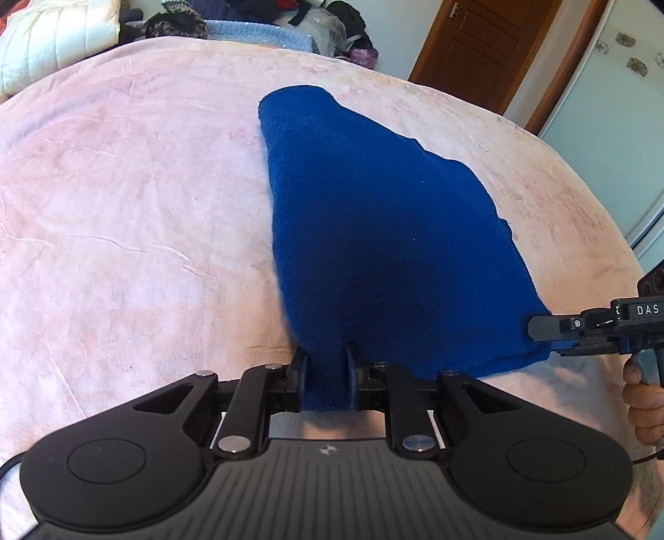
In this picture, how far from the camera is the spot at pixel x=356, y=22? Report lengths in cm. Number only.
154.9
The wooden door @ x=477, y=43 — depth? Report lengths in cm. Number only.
173.2
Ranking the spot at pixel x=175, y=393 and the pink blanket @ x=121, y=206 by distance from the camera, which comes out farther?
pink blanket @ x=121, y=206
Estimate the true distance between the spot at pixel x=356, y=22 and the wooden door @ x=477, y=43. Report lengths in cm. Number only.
97.6
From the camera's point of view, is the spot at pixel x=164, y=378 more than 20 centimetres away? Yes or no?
no
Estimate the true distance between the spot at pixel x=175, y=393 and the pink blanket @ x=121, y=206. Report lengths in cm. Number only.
16.6
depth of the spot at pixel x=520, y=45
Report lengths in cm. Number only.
167.8
